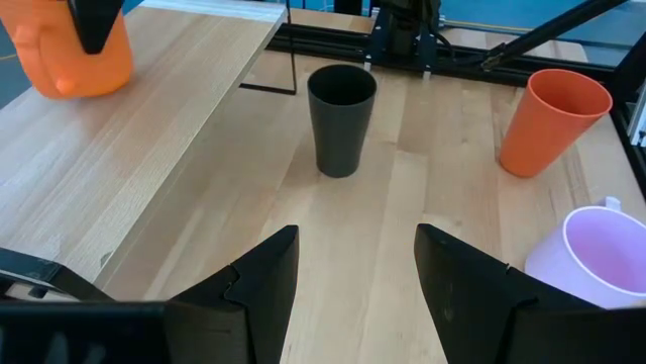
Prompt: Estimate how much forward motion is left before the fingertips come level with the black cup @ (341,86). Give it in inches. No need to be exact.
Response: 13in

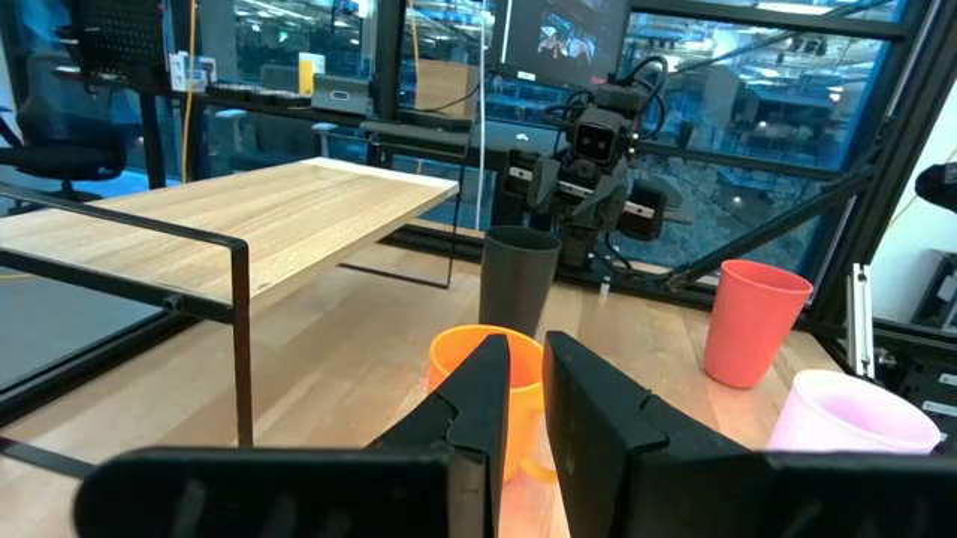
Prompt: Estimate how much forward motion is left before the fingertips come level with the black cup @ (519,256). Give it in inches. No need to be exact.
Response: 13in

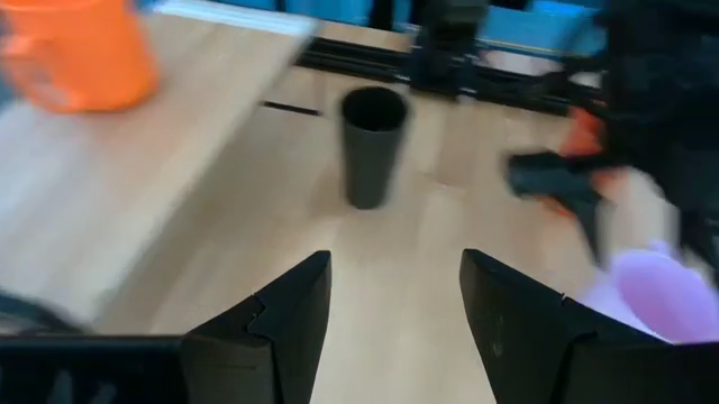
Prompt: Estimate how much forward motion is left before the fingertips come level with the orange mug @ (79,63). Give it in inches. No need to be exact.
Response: 8in

